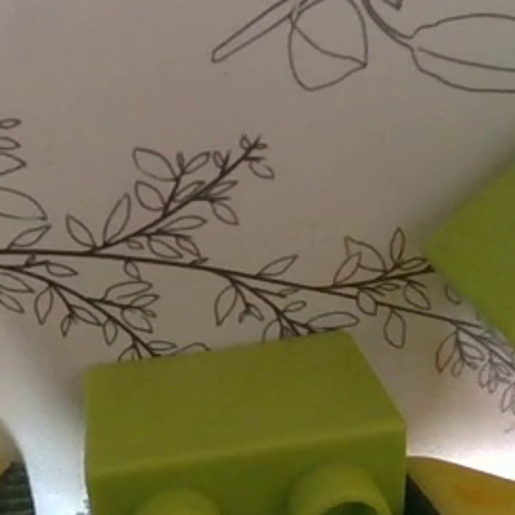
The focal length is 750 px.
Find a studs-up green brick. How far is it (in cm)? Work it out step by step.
Pixel: (244, 468)
Endpoints: (93, 511), (401, 501)
Size in pixels = sqrt((401 - 93)**2 + (511 - 501)**2) = 308 px
True size ~ 3.2 cm
Distance from the camera = focal length * true size / size in pixels = 750 * 3.2 / 308 = 7.8 cm
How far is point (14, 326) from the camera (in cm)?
8.4
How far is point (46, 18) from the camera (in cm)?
7.3
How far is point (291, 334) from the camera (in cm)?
8.9
